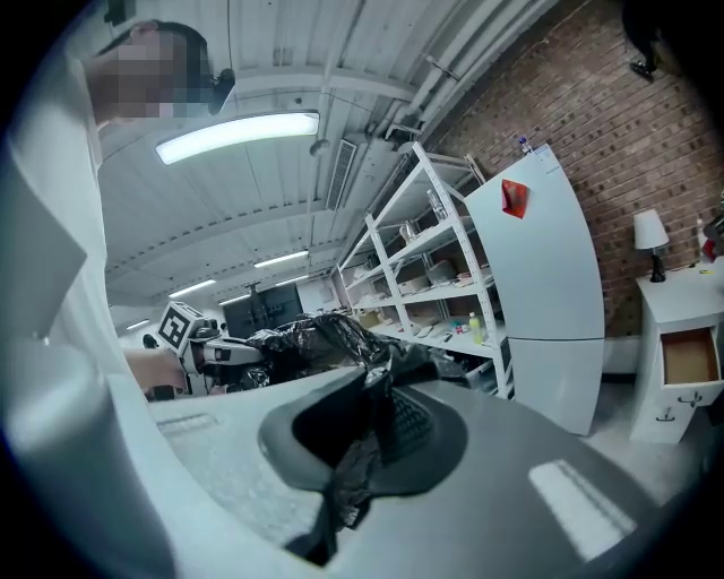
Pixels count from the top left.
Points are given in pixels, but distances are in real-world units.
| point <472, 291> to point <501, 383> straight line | 0.65 m |
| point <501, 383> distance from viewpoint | 0.82 m |
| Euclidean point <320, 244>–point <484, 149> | 4.17 m |
